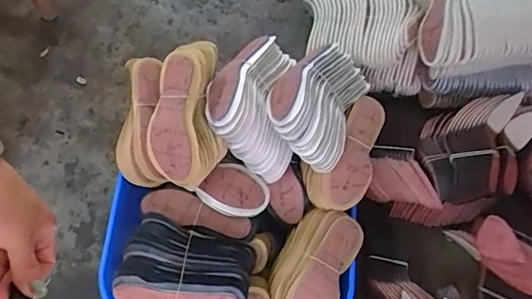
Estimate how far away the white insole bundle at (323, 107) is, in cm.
103.5
